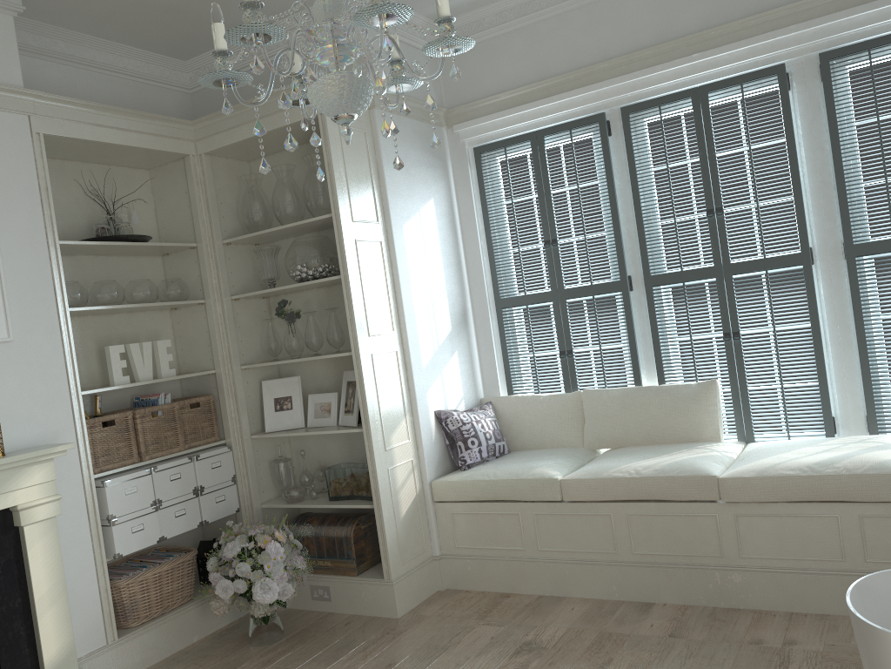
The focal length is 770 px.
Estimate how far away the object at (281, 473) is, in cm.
458.0
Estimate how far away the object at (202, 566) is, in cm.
440.2
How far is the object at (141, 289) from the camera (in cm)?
423.5
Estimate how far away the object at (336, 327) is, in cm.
433.4
